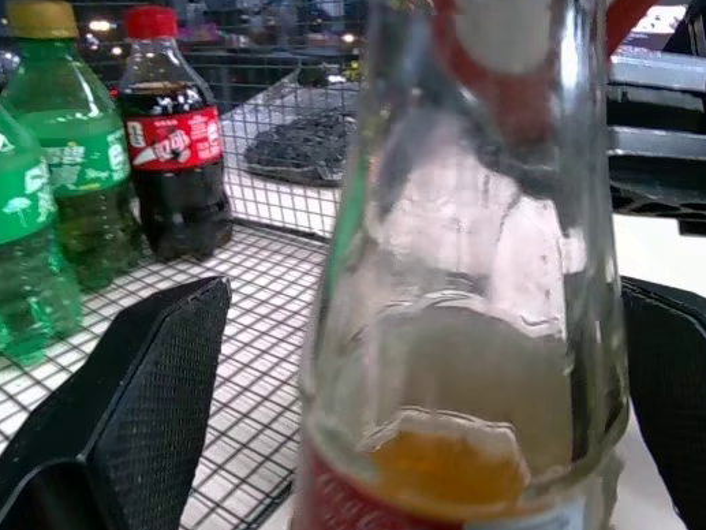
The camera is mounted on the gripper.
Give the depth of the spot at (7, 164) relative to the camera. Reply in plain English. Depth: 23.5 centimetres.
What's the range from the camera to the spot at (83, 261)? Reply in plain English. That's 32.6 centimetres.
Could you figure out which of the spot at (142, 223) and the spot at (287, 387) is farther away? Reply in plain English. It would be the spot at (142, 223).
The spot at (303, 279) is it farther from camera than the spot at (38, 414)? Yep.
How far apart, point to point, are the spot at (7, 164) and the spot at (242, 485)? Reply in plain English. The distance is about 17.0 centimetres.
